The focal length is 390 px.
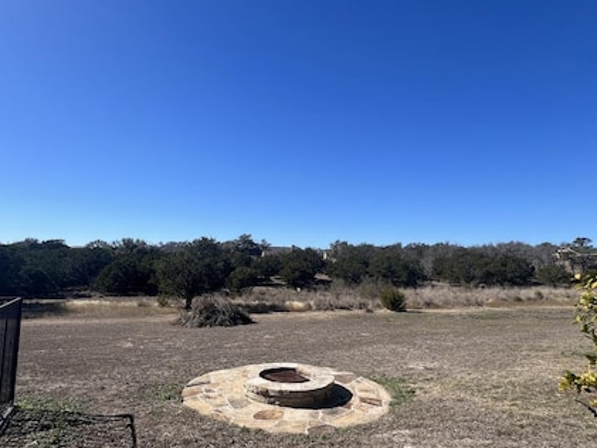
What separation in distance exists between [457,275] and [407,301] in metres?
11.9

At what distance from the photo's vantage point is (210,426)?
13.5 ft

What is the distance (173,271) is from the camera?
1580 cm

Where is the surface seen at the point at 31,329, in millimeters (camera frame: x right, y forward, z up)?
(-7828, 11025, -3129)

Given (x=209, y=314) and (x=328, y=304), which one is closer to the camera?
(x=209, y=314)

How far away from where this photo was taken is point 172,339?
958 cm

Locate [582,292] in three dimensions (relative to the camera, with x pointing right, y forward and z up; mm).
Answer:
(1276, 1838, -319)

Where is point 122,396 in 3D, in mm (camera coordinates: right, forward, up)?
(-2350, 5035, -2308)

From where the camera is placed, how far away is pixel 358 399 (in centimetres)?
511

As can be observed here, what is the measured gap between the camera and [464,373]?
6.57 metres

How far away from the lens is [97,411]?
4438 mm

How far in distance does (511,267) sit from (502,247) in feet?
76.0

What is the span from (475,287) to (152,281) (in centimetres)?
2025

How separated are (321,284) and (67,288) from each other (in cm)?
1676

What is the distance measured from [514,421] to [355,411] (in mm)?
1756

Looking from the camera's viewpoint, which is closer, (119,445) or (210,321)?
(119,445)

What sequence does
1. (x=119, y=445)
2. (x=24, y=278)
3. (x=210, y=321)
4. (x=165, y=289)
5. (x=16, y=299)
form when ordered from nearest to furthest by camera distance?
(x=119, y=445), (x=16, y=299), (x=210, y=321), (x=165, y=289), (x=24, y=278)

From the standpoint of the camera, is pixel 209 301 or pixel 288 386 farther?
pixel 209 301

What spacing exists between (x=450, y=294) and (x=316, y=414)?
17165 millimetres

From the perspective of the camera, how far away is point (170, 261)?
54.5 ft

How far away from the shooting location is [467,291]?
71.2 feet

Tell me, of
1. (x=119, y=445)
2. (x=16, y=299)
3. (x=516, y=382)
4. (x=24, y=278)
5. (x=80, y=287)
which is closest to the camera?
(x=119, y=445)

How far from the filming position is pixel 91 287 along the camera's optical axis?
82.5 feet
